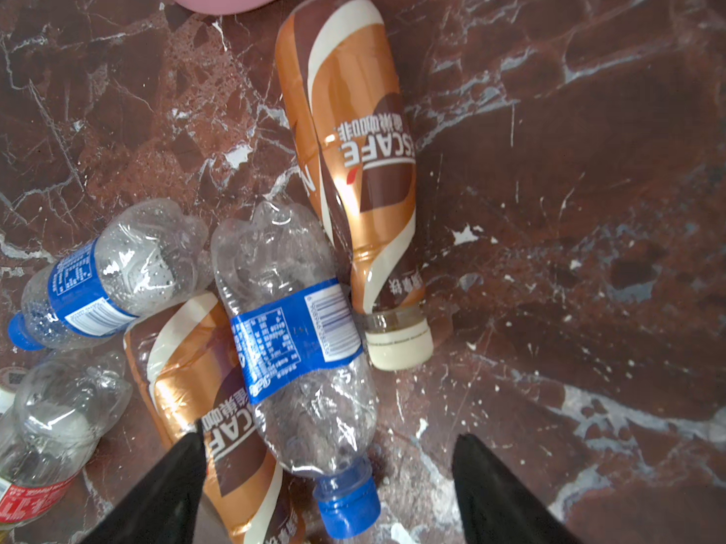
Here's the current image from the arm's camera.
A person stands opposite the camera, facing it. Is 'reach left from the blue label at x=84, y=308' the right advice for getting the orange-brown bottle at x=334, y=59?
yes
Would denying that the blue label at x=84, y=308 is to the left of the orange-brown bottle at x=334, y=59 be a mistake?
yes
